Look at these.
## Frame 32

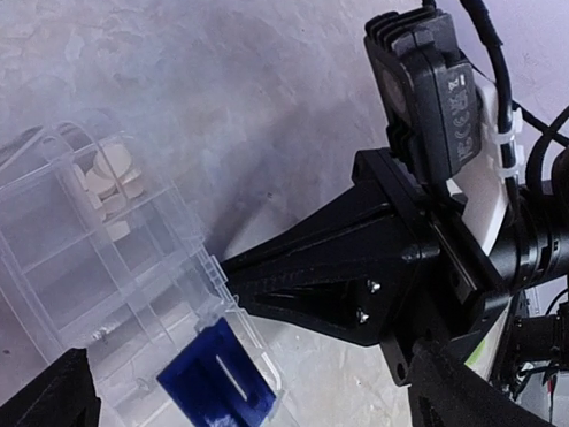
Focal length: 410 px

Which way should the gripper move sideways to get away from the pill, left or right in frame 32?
right
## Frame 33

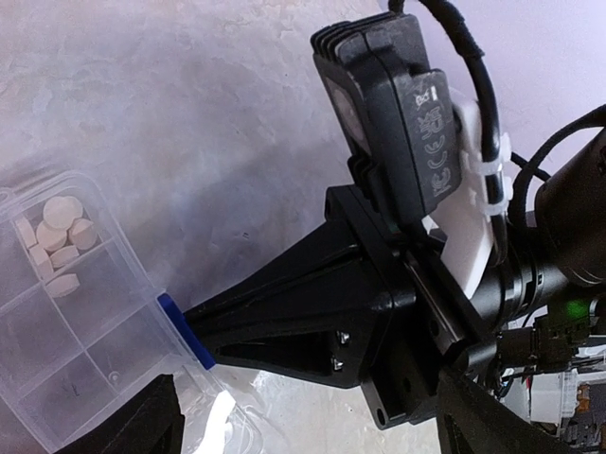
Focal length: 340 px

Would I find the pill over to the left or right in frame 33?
left
